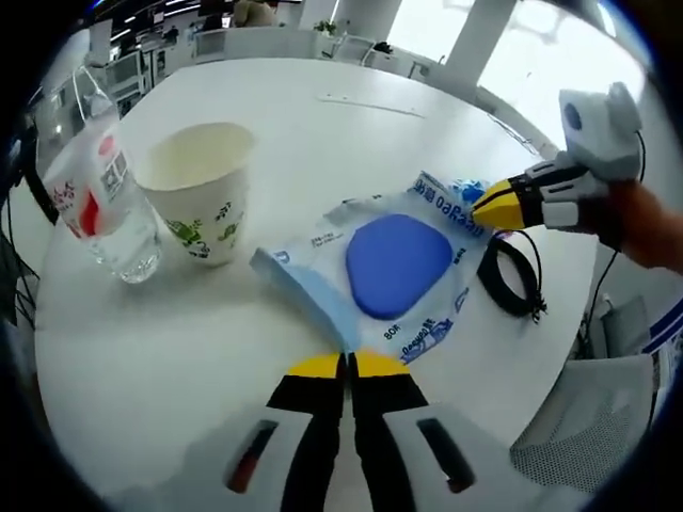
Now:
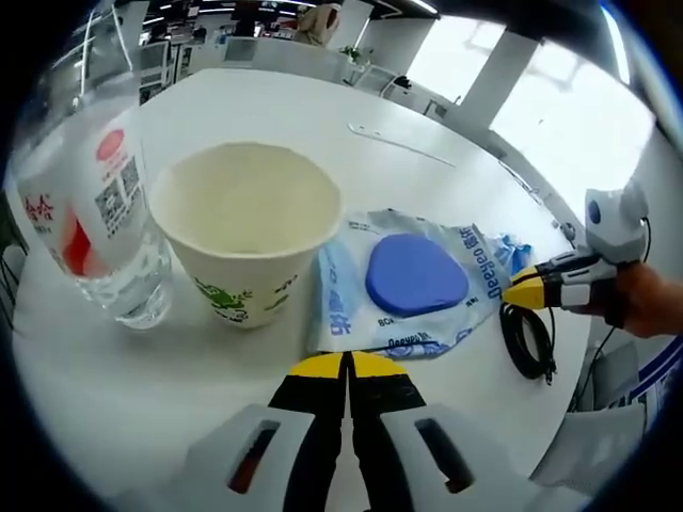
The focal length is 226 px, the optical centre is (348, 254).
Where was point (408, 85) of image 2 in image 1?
[389, 50]
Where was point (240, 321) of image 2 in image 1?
[206, 257]
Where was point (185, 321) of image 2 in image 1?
[170, 270]
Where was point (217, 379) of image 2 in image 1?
[193, 310]
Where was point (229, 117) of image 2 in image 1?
[203, 109]
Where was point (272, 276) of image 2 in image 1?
[208, 202]
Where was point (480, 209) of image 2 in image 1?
[457, 155]
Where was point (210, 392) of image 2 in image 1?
[188, 322]
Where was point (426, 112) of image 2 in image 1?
[411, 74]
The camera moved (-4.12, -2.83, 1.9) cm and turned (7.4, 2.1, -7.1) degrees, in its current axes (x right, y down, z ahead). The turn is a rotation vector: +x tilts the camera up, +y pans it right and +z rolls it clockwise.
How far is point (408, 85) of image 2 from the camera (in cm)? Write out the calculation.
Match in image 1: (389, 50)
Lens distortion: too large to triangulate
Depth by eye ≈ 262.1 cm
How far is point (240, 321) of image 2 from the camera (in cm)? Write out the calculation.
Match in image 1: (206, 257)
Lens distortion: too large to triangulate
Depth by eye ≈ 10.4 cm
